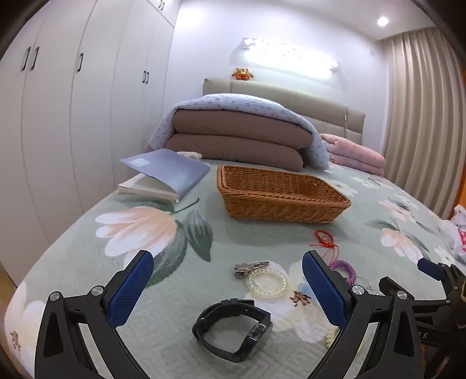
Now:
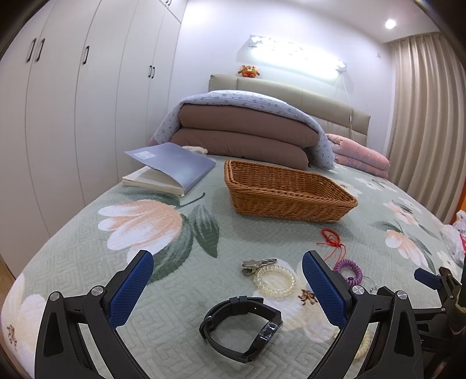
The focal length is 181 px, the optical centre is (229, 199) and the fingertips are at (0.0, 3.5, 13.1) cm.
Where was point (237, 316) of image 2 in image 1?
[230, 318]
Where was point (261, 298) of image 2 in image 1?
[252, 300]
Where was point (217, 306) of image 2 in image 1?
[208, 308]
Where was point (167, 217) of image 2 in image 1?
[162, 223]
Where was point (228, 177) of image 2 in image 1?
[220, 183]
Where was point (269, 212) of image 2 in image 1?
[262, 215]
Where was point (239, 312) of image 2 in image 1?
[231, 314]
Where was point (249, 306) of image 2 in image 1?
[240, 308]
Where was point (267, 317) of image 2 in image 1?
[258, 318]
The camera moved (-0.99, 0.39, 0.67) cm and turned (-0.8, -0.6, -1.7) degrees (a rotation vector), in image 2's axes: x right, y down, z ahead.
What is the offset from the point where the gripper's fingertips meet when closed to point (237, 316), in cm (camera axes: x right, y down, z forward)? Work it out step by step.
Same point in image 1: (230, 318)
Lens distortion: too large to triangulate
Depth by eye ~ 15.6 cm
Right of the camera ~ 0.9 cm
Down from the camera ~ 11.9 cm
From the fingertips = (right, down, depth) - fingertips = (0.9, 11.9, 15.6) - (0.0, 3.5, 13.1) = (0.9, 8.4, 2.5) cm
Between the fingers? no
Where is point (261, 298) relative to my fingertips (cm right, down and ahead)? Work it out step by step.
Same point in image 1: (252, 300)
Lens distortion: too large to triangulate
Depth by eye ~ 15.4 cm
Right of the camera ~ 3.1 cm
Down from the camera ~ 9.5 cm
From the fingertips = (right, down, depth) - fingertips = (3.1, 9.5, 15.4) - (0.0, 3.5, 13.1) = (3.1, 6.0, 2.3) cm
Between the fingers? no
